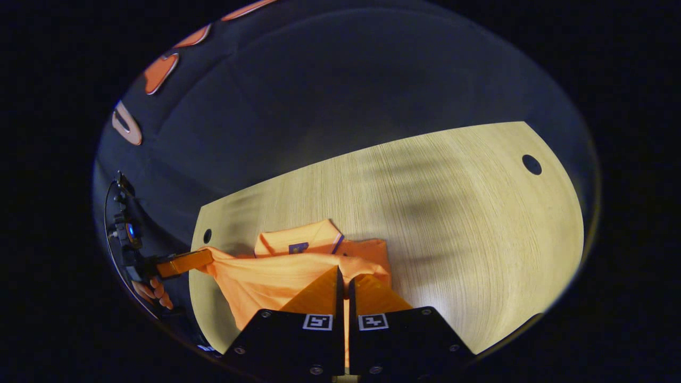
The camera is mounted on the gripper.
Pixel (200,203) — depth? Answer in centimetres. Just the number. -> 38.4
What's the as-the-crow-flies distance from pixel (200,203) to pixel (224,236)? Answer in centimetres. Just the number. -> 17.0
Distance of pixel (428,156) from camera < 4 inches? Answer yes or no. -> No.
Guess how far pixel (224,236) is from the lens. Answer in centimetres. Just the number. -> 33.8
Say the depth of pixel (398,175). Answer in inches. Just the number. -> 10.9
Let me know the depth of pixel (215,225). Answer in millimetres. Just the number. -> 376
